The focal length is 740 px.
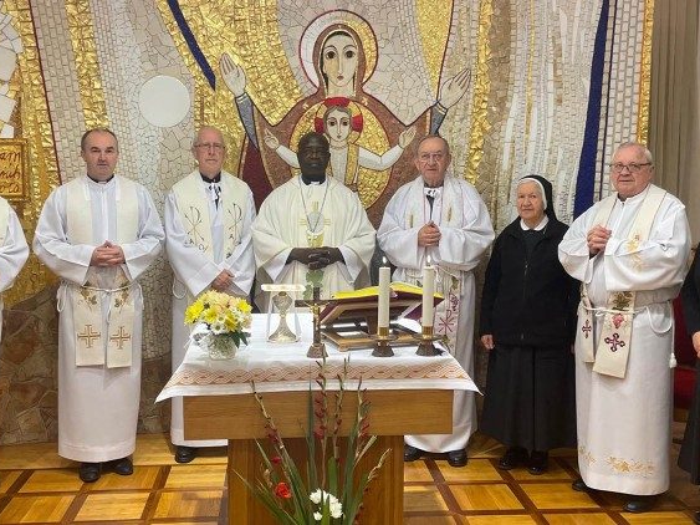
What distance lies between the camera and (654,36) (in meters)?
5.68

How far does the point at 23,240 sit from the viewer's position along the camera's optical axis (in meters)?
4.86

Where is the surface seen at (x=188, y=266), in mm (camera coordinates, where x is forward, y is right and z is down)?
(5208, -1143, 31)

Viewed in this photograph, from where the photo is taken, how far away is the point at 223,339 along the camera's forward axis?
9.90 feet

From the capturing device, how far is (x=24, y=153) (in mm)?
5454

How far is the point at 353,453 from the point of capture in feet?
9.80

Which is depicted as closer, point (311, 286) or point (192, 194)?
point (311, 286)

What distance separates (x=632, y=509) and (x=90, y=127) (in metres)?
4.53

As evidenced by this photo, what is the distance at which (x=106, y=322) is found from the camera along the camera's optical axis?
16.2ft

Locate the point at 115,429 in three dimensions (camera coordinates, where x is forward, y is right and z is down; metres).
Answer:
(4.97, -1.59, 1.13)

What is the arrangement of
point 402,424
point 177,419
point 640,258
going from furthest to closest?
point 177,419, point 640,258, point 402,424

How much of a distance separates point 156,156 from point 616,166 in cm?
338

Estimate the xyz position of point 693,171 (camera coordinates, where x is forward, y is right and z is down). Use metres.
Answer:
(5.85, 2.68, -0.71)

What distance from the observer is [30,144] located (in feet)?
18.0

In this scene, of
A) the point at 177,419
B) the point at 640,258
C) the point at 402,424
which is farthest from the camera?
the point at 177,419

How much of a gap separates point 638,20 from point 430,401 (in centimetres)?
340

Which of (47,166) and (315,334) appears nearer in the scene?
(315,334)

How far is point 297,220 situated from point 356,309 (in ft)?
7.25

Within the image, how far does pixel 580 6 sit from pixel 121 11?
3.44m

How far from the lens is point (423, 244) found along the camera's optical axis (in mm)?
5233

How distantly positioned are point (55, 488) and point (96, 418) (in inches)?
19.5

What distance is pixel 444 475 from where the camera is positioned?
497cm

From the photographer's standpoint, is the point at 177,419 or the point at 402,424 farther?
the point at 177,419
